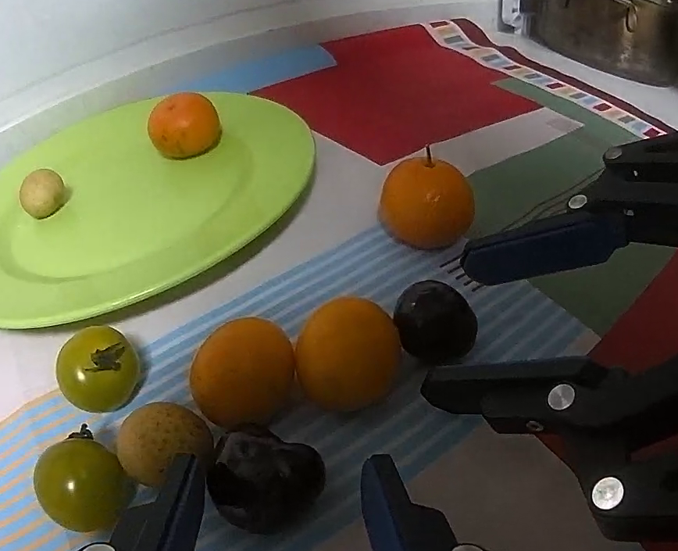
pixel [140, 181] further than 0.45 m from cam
no
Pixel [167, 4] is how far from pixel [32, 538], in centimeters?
36.1
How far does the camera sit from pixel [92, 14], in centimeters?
28.1
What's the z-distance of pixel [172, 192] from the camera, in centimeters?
24.3
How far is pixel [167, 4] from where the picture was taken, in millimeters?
314
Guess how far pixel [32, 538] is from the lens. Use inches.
4.4
